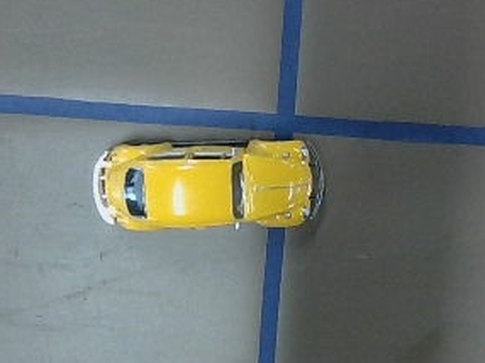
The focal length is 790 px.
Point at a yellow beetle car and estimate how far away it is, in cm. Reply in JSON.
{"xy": [160, 185], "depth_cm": 41.2}
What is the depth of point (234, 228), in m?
0.46
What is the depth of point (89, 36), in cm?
43.4
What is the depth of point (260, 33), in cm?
43.3
